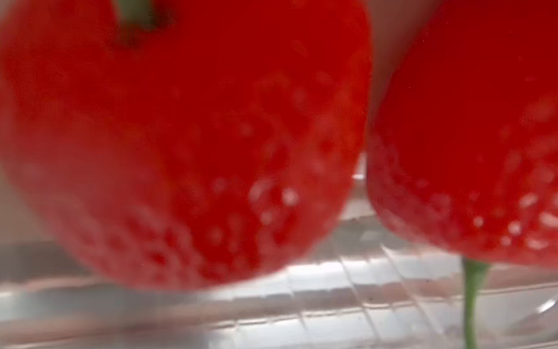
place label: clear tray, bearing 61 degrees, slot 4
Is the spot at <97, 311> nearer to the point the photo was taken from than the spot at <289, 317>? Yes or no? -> yes
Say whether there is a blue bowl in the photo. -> No, there isn't.
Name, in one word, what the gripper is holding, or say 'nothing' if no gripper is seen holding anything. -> Nothing
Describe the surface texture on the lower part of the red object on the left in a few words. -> Bumpy and dimpled
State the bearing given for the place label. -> 61 degrees
